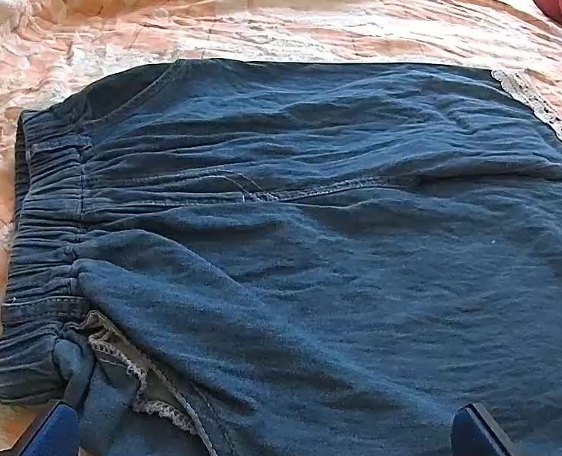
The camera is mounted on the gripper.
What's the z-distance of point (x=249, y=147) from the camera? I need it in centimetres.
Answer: 29.1 cm from the camera.
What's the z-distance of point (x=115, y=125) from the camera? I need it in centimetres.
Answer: 29.7 cm from the camera.
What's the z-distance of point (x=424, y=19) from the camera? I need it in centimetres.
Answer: 60.5 cm from the camera.
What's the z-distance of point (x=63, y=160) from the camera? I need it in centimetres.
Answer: 25.8 cm from the camera.
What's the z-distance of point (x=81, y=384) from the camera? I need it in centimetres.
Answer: 14.8 cm from the camera.
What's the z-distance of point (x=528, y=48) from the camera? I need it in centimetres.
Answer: 60.3 cm from the camera.
